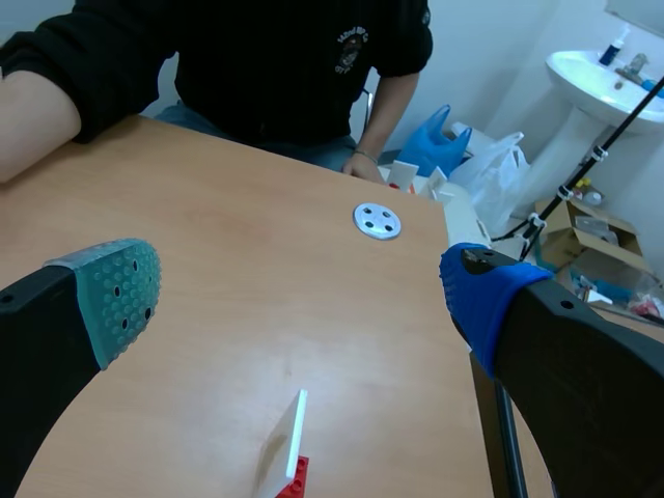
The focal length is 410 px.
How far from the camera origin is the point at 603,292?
1738 millimetres

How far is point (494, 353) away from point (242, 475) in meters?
0.303

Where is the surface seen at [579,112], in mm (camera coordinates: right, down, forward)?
(1074, -597, 1787)

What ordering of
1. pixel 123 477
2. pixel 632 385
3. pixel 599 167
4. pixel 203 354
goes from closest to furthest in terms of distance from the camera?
pixel 632 385 < pixel 123 477 < pixel 203 354 < pixel 599 167

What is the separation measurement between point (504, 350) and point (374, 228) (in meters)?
0.488

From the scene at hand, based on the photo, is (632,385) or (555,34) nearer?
(632,385)

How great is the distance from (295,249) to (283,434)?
26.6 cm

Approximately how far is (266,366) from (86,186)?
314 millimetres

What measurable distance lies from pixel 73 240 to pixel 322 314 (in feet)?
0.920

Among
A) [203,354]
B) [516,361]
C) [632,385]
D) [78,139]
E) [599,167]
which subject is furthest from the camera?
[599,167]

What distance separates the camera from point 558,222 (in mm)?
1801

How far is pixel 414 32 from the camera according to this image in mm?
737

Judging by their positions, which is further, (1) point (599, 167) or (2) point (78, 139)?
(1) point (599, 167)

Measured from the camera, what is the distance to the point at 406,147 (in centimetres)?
183.1

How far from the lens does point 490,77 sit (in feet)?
6.645

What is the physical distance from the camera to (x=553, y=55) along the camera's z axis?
1.723 m

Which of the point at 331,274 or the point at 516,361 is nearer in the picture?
the point at 516,361

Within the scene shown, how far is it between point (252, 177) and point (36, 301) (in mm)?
524

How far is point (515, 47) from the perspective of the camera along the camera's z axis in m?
1.949

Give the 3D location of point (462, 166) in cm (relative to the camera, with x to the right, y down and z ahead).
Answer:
(55.2, -35.7, 180.7)

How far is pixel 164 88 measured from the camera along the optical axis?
3.371 ft

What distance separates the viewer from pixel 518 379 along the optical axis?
9.1 centimetres

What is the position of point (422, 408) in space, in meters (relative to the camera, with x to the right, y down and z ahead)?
(0.087, 0.166, 0.416)
